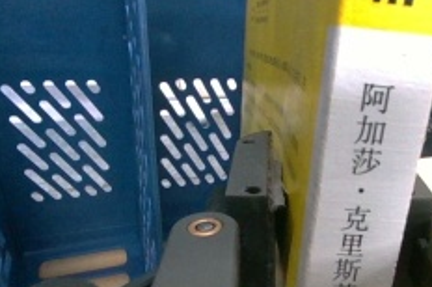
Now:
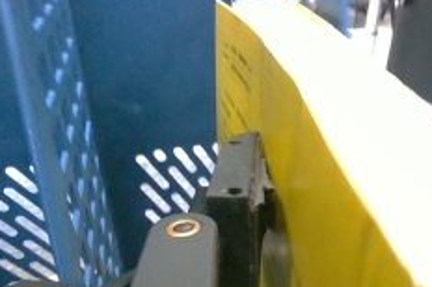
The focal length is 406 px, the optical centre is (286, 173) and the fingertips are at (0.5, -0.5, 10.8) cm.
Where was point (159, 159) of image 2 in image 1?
[180, 88]
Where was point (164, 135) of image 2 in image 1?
[189, 66]
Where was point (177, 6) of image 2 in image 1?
out of view
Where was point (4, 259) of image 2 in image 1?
[30, 169]
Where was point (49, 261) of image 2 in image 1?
[70, 176]
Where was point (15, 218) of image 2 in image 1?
[45, 131]
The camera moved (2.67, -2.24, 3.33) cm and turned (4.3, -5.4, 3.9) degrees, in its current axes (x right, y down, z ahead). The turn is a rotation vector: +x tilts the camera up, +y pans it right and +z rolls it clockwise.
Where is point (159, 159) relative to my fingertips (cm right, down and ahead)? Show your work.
Same point in image 1: (180, 88)
Lens distortion: small
Without the rotation = (180, 88) rotated by (-4.3, 5.4, -3.9) degrees = (217, 127)
Disparity in x = 217 − 159 = 58 px
Pixels from centre = 217 − 286 = -69 px
Depth = (focal length × move right − pixels from centre × move ahead) ÷ disparity = (406 × 2.67 − (-69) × 3.33) ÷ 58 = (1084.02 − (-229.77)) ÷ 58 = 1313.79 ÷ 58 = 22.7 cm
Right of the camera = (x − centre x) × depth ÷ focal length = (159 − 286) × 22.7 ÷ 406 = -7.1 cm
Down from the camera = (y − centre y) × depth ÷ focal length = (159 − 173) × 22.7 ÷ 406 = -0.8 cm
From the fingertips = (right, down, depth) − fingertips = (-7.1, -0.8, 22.7) − (0.5, -0.5, 10.8) = (-7.6, -0.3, 11.9) cm
If I closed now, would that point be between the fingertips? no
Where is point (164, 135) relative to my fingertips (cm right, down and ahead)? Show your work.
Same point in image 1: (189, 66)
Lens distortion: small
Without the rotation = (189, 66) rotated by (-4.3, 5.4, -3.9) degrees = (224, 105)
Disparity in x = 224 − 164 = 60 px
Pixels from centre = 224 − 286 = -62 px
Depth = (focal length × move right − pixels from centre × move ahead) ÷ disparity = (406 × 2.67 − (-62) × 3.33) ÷ 60 = (1084.02 − (-206.46)) ÷ 60 = 1290.48 ÷ 60 = 21.5 cm
Right of the camera = (x − centre x) × depth ÷ focal length = (164 − 286) × 21.5 ÷ 406 = -6.5 cm
Down from the camera = (y − centre y) × depth ÷ focal length = (135 − 173) × 21.5 ÷ 406 = -2.0 cm
From the fingertips = (right, down, depth) − fingertips = (-6.5, -2.0, 21.5) − (0.5, -0.5, 10.8) = (-7.0, -1.5, 10.7) cm
If I closed now, would that point be between the fingertips? no
